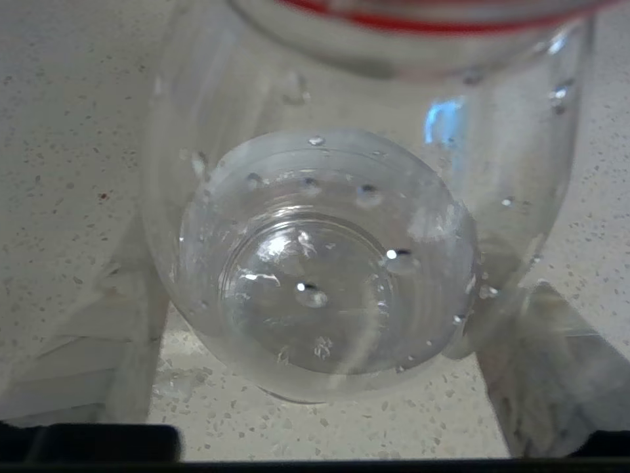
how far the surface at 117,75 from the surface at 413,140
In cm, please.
It comes to 15.6 cm.
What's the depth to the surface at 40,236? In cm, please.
17.6 cm, roughly.
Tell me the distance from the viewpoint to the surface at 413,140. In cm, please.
Depth: 20.3 cm.
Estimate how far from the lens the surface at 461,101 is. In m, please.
Estimated at 0.214 m.
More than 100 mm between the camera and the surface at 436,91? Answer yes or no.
Yes.
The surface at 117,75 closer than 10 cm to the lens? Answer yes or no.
No.
